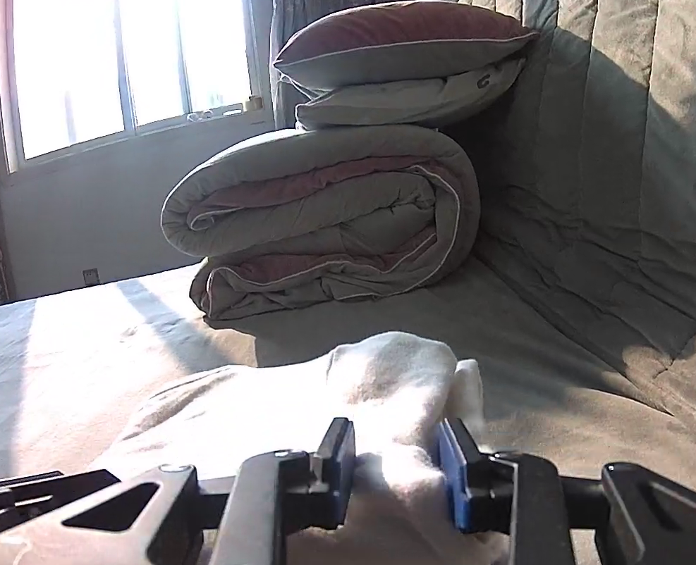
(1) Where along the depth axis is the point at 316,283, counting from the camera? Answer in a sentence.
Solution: The depth of the point at 316,283 is 83.2 centimetres.
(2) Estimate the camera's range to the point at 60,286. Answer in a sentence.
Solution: In camera coordinates, the point at 60,286 has a depth of 241.0 centimetres.
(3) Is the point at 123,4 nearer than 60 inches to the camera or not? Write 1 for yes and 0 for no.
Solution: 0
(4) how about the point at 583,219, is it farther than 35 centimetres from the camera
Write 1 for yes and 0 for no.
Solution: 1
